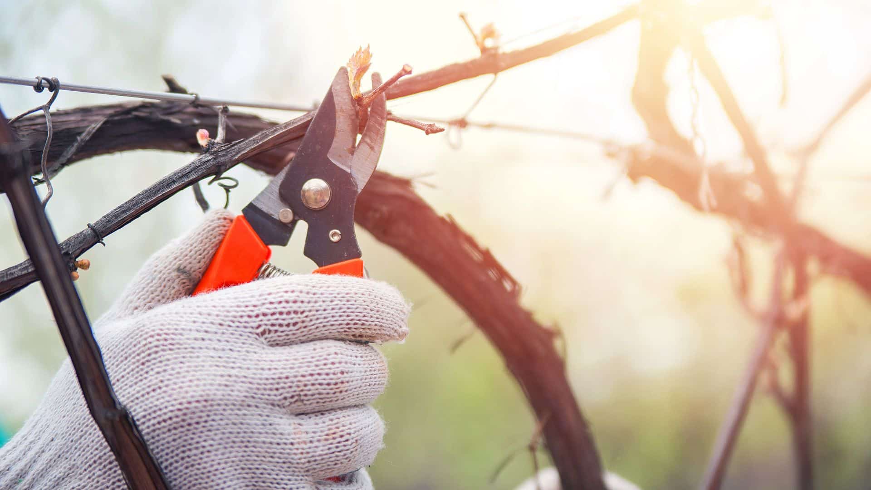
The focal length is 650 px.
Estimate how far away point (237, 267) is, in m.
0.296
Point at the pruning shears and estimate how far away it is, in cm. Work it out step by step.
Location: (308, 194)
Edge pixels: (195, 294), (383, 95)
Size in the image = √((383 − 195)² + (294 − 95)²) = 274 px
Actual size ≈ 12.1 cm
Distance from the camera = focal length × actual size ÷ size in the image = 650 × 12.1 ÷ 274 = 28.7 cm
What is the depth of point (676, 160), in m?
0.425
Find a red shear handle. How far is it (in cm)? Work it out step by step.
Location: (235, 258)
Edge pixels: (195, 295), (256, 232)
Size in the image = √((256 − 195)² + (295 − 232)²) = 88 px
Actual size ≈ 3.9 cm
Distance from the camera = focal length × actual size ÷ size in the image = 650 × 3.9 ÷ 88 = 28.8 cm
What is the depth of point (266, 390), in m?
0.259
